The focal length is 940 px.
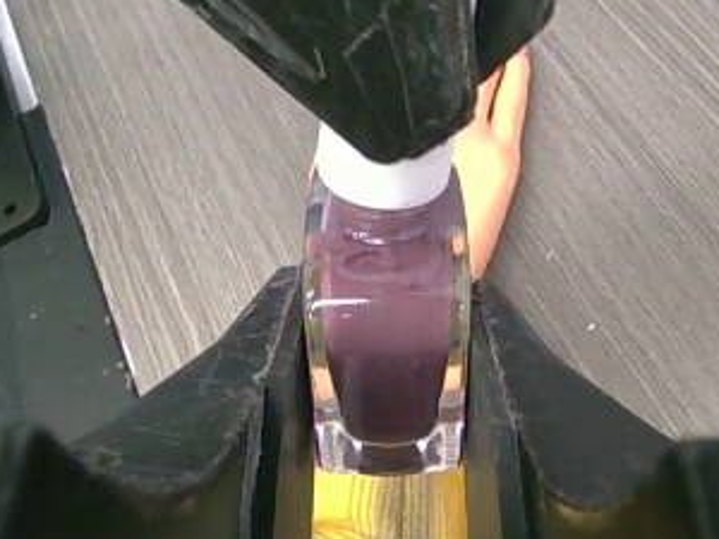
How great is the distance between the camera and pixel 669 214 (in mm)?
370

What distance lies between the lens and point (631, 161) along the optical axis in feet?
1.257

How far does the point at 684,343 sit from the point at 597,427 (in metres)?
0.282

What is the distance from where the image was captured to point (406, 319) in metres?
0.113

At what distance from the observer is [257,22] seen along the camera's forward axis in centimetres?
8.9

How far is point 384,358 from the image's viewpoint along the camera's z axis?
4.58 inches

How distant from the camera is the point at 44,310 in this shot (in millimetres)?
421

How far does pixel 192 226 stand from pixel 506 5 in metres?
0.330

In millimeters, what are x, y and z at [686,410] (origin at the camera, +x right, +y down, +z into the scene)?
(119, 51, 339)

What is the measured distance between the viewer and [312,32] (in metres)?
0.088

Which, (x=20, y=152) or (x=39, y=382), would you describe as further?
(x=20, y=152)

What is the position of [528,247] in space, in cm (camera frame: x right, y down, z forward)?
(6.9, -0.9, 37.9)

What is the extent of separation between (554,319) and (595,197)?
0.183 ft

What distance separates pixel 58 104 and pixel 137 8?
0.214ft

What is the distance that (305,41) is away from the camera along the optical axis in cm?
8.9

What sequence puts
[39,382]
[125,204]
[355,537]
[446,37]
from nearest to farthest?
[446,37] < [355,537] < [39,382] < [125,204]

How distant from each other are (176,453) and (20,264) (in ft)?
1.259

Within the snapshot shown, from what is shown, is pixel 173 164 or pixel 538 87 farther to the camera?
pixel 173 164

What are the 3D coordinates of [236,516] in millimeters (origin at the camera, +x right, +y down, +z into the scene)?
(-9, 17, 68)

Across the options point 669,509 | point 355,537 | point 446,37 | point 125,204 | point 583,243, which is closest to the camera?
point 669,509

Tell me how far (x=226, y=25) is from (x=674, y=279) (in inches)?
11.91

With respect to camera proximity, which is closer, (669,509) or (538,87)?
(669,509)

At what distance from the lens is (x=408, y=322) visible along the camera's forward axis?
0.113 m
